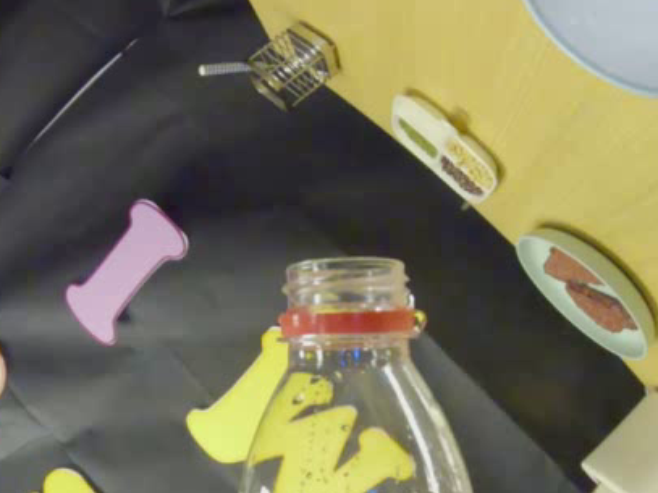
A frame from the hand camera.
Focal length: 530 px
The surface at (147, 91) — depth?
1.008 meters.
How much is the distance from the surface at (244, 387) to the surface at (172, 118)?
0.597 meters.
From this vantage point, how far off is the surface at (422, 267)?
0.800 meters.
